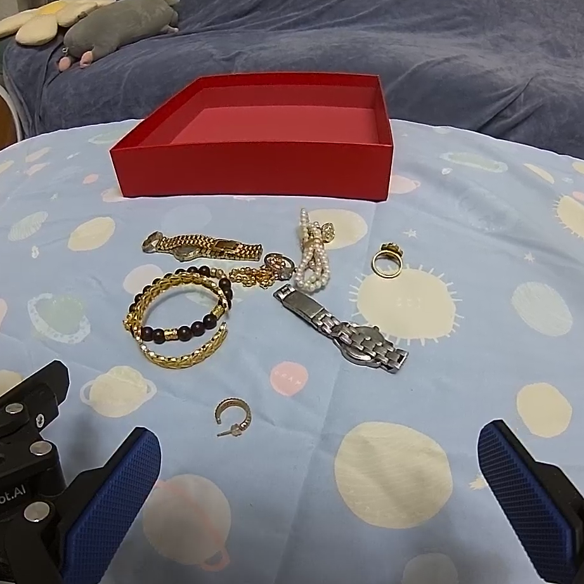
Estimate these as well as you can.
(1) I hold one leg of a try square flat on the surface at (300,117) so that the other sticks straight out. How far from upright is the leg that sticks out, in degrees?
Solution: 2°.
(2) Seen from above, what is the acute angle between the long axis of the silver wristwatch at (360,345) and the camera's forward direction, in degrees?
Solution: 52°.
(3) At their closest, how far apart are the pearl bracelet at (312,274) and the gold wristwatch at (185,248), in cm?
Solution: 3 centimeters.
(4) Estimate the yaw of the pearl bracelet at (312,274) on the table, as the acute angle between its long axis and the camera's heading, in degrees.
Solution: 8°.
